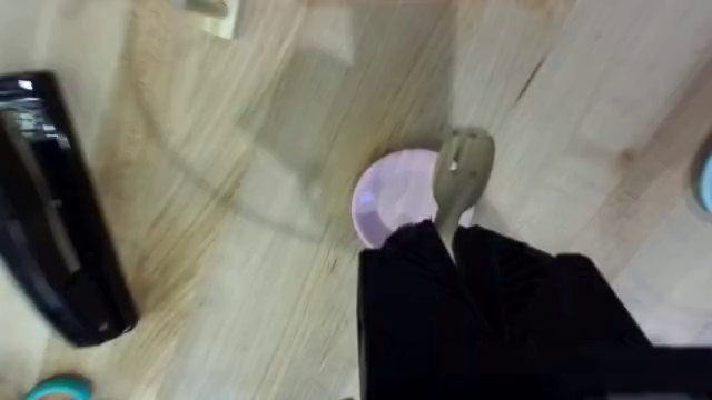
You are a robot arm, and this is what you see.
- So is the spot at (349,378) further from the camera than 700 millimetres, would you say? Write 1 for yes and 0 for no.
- 0
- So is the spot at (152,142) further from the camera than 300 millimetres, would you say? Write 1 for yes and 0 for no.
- 0
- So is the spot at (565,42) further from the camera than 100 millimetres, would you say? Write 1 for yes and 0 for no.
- 1
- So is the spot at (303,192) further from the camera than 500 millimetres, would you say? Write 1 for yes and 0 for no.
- 0
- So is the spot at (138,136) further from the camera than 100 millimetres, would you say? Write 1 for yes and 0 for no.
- 1
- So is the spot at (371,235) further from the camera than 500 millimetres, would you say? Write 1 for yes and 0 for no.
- 0
